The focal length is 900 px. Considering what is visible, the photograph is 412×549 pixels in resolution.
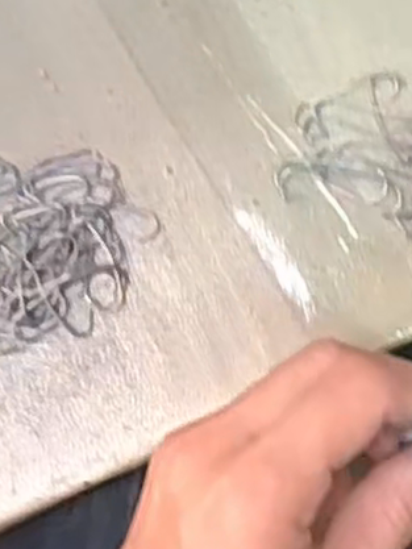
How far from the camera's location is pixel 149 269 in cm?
34.3

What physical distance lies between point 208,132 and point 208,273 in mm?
56

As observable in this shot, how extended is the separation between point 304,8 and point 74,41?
9.3 cm

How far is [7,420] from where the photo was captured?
0.339 meters

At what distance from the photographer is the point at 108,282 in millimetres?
343

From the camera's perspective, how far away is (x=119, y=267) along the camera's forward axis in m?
0.344

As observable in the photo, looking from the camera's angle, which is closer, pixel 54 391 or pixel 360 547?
pixel 360 547

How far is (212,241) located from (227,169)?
0.095ft

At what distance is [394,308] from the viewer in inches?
13.24

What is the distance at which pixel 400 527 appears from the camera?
22.8 centimetres

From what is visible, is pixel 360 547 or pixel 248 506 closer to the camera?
pixel 248 506

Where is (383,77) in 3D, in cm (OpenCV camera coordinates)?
(7.0, -7.8, 34.9)

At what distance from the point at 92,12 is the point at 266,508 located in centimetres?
22.9

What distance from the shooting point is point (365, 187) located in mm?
343

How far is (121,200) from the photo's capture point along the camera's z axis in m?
0.347

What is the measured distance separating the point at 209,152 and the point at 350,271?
0.235ft

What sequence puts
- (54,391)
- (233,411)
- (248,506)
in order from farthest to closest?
(54,391)
(233,411)
(248,506)

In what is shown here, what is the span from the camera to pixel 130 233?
1.133ft

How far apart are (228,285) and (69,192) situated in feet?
0.233

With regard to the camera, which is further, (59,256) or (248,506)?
(59,256)

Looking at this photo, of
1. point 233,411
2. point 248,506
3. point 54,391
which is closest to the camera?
point 248,506

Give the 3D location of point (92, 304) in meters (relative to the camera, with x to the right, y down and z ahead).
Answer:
(-0.043, 0.011, 0.342)

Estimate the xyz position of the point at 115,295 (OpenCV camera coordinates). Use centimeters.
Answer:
(-3.4, 0.8, 34.3)
